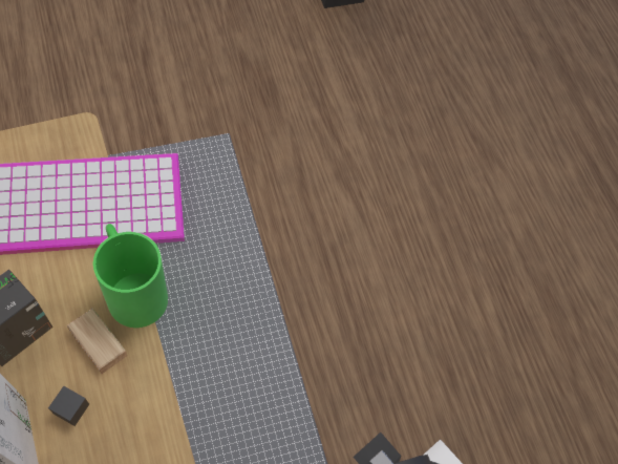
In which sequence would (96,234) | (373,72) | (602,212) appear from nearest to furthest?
(96,234) < (602,212) < (373,72)

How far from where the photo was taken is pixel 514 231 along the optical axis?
1791 millimetres

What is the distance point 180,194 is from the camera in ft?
3.099

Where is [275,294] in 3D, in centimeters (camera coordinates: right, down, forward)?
(-4.3, 8.0, 90.7)

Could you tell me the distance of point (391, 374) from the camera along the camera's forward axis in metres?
1.584

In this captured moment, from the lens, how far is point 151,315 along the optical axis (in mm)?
847

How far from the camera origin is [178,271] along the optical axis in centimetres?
90.7

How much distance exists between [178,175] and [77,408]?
13.13 inches

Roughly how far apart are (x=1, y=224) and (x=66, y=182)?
3.83 inches

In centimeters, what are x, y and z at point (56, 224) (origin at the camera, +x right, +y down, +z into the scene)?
(-32.3, -1.0, 90.3)

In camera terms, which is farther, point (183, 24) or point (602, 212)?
point (183, 24)

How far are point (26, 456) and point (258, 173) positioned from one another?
1135mm

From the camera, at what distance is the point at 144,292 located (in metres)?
0.782

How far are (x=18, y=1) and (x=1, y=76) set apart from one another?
0.848ft

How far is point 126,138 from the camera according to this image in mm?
1794

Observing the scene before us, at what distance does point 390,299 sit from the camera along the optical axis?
1668 millimetres
